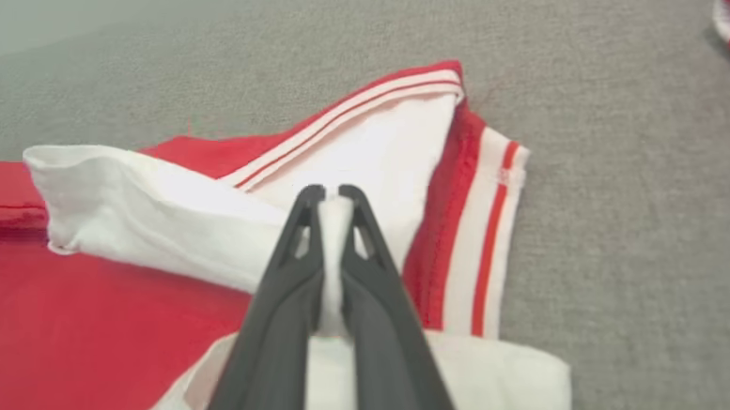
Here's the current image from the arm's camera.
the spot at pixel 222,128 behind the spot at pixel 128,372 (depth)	70 mm
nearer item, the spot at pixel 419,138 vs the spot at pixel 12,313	The spot at pixel 419,138
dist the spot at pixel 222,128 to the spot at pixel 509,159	142 mm
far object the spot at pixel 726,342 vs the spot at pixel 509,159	The spot at pixel 509,159
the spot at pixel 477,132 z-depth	164 mm
